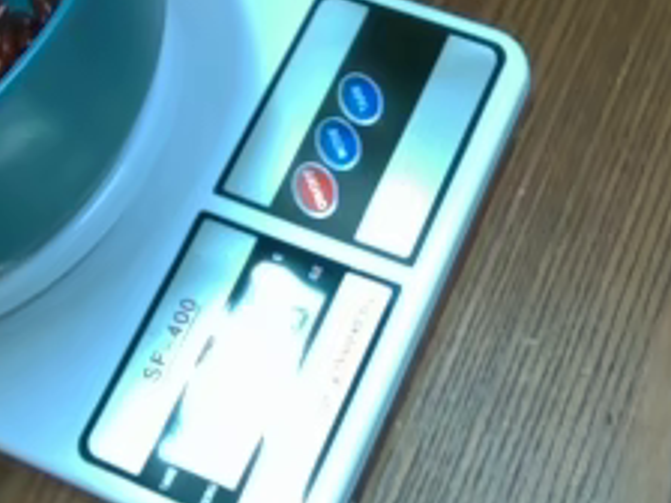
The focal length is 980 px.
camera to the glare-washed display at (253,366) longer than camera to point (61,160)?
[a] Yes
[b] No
a
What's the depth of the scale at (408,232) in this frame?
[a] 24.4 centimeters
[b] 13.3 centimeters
a
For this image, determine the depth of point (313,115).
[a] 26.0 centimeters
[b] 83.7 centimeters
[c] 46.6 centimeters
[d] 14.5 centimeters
a
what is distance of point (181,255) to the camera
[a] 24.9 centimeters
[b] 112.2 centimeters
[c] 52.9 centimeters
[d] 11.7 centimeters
a
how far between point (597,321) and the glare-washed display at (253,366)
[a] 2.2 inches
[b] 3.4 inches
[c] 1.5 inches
b
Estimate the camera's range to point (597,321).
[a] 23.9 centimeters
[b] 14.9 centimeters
a
